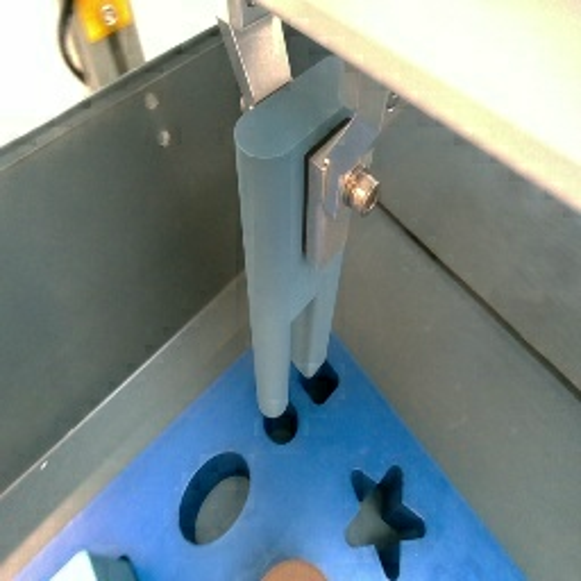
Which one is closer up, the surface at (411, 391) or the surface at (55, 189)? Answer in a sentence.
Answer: Measured from the camera, the closer of the surface at (411, 391) and the surface at (55, 189) is the surface at (55, 189).
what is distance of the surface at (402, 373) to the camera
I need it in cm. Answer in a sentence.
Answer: The z-distance from the camera to the surface at (402, 373) is 29.2 cm.
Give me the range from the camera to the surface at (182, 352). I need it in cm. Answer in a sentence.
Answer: The range from the camera to the surface at (182, 352) is 29.6 cm.
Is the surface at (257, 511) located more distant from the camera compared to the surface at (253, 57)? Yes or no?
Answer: Yes.
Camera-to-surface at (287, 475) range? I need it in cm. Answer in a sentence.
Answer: The surface at (287, 475) has a depth from the camera of 21.0 cm.
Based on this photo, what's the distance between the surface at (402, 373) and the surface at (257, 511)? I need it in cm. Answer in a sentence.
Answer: The distance of the surface at (402, 373) from the surface at (257, 511) is about 15.2 cm.
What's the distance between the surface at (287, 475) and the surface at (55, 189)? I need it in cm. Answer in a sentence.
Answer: The straight-line distance between the surface at (287, 475) and the surface at (55, 189) is 18.6 cm.
